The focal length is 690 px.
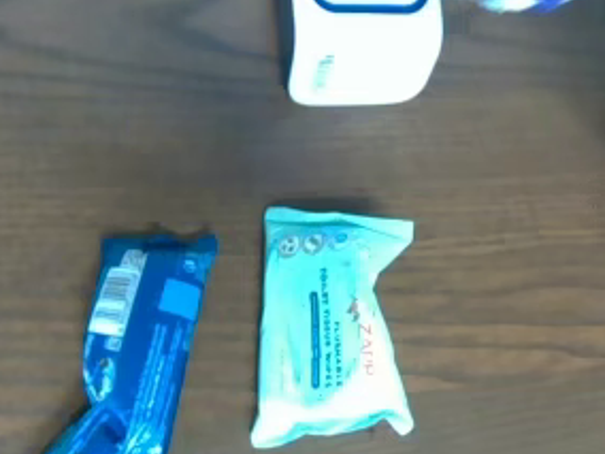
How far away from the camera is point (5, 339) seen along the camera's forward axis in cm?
35.5

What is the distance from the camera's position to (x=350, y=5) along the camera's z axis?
0.389 metres

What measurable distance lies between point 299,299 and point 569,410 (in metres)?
0.179

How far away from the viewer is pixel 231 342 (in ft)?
1.230

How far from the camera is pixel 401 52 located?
405 millimetres

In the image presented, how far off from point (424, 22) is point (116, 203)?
20.3 cm

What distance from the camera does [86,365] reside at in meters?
0.326

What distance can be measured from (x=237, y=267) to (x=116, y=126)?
0.109m

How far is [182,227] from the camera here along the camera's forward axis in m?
0.394

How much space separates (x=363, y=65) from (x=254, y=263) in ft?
0.432

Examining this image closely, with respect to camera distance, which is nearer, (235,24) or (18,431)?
(18,431)

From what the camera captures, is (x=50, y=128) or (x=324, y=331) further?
(x=50, y=128)

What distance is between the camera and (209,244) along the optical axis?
0.379 meters

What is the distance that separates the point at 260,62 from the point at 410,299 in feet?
0.576

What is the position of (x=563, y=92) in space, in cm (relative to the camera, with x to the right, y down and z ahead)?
(18.4, -9.4, 48.3)

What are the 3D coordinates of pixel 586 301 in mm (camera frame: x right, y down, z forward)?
(179, 47, 425)

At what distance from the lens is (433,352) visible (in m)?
0.394

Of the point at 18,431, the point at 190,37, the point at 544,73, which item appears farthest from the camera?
the point at 544,73

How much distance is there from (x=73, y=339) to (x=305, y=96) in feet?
0.637

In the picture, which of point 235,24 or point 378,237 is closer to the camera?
point 378,237

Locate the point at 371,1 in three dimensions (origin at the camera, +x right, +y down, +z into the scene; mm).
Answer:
(39, -126, 393)

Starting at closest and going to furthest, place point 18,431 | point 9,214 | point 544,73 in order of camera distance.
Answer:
point 18,431, point 9,214, point 544,73

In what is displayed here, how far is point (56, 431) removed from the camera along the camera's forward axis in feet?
1.125
